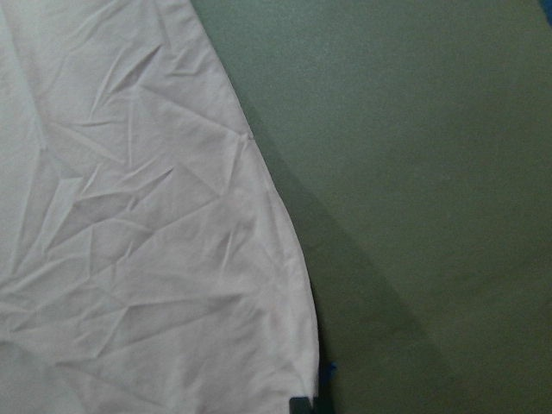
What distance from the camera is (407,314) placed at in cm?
18.9

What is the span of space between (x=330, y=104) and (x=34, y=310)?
0.654 ft

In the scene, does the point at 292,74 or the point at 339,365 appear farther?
the point at 292,74

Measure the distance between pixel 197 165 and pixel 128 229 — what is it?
52mm

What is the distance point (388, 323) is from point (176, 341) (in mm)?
108

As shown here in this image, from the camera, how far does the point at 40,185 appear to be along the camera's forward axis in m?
0.23

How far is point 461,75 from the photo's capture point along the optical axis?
203mm

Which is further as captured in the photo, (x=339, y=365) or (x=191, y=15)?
(x=191, y=15)

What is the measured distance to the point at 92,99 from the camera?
23.7 cm

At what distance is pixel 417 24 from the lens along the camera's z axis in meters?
0.21

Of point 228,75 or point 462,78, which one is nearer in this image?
point 462,78

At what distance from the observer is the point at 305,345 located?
18.9cm

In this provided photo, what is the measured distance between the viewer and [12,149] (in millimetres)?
242

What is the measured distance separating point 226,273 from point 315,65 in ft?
0.40

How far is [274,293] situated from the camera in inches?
7.92

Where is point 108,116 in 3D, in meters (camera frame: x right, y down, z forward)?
(-0.099, -0.053, 0.233)

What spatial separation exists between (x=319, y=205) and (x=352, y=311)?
0.06m

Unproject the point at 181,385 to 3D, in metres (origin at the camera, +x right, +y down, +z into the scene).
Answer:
(-0.049, 0.091, 0.203)

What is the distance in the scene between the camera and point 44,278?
0.737ft

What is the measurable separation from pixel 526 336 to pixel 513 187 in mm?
69

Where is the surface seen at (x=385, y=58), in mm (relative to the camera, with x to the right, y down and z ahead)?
(58, -78, 212)
